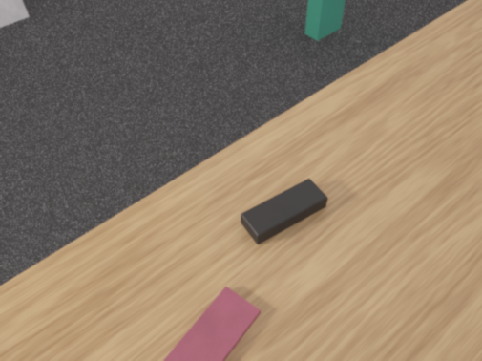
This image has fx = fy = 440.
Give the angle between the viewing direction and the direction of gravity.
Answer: Approximately 40°
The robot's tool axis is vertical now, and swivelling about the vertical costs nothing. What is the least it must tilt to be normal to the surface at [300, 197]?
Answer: Approximately 0°
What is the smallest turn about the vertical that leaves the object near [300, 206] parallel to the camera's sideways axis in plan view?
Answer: Approximately 32°
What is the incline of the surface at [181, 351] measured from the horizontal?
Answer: Approximately 0°
